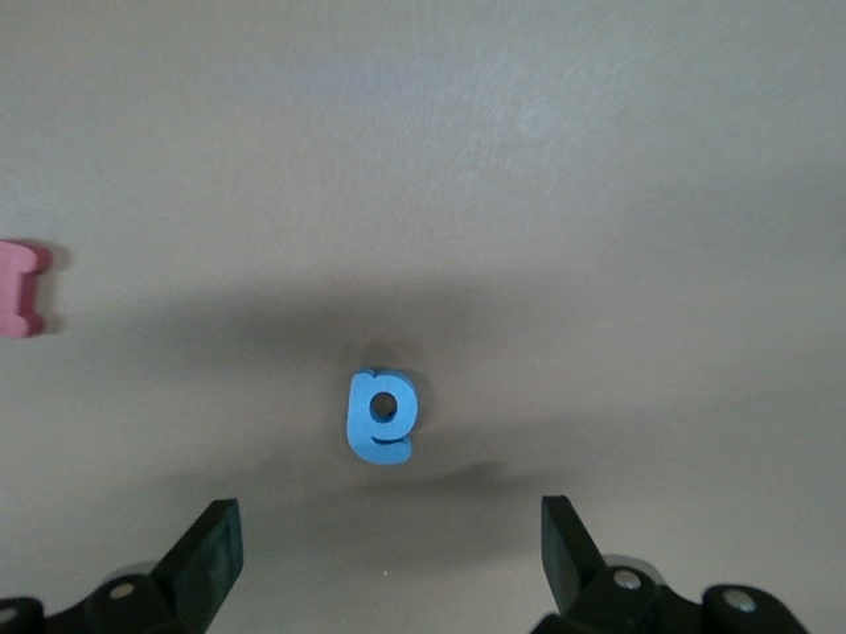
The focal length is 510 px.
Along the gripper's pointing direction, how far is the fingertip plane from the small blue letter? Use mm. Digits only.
19
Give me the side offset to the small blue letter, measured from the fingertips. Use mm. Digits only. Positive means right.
-5
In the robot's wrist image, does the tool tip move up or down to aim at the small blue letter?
up
